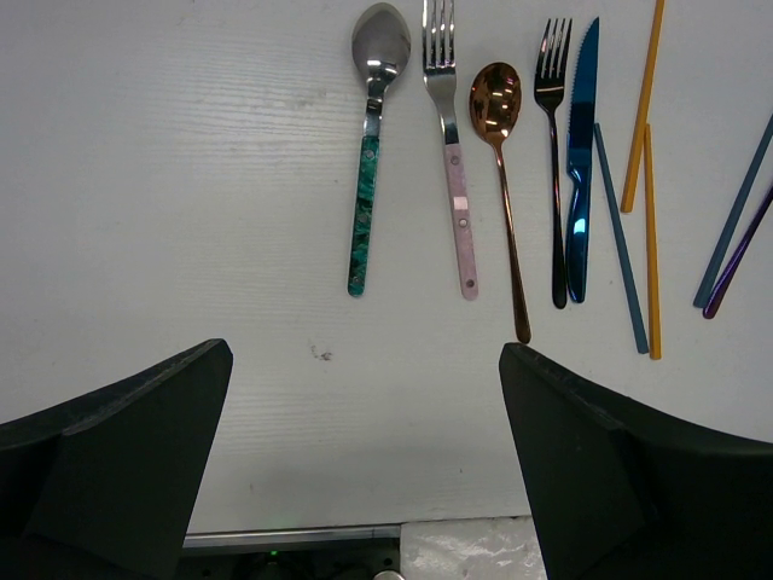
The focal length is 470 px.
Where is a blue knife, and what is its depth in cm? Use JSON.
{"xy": [583, 93], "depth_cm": 35.5}
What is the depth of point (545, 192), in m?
0.36
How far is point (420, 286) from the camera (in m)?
0.36
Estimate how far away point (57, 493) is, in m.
0.07
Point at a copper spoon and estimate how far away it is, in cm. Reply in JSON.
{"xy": [495, 96], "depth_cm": 32.8}
